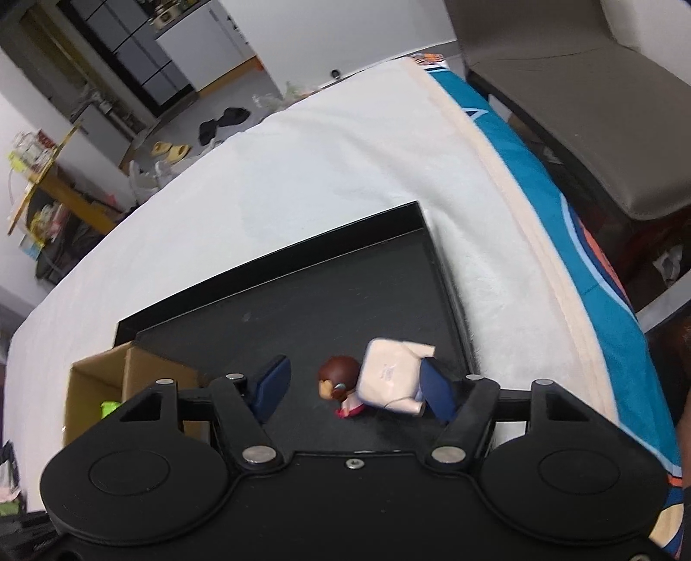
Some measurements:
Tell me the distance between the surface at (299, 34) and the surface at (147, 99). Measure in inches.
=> around 93.2 inches
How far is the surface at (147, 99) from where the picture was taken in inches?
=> around 91.2 inches
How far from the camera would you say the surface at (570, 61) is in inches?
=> around 14.3 inches
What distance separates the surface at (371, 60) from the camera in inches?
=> around 48.2 inches
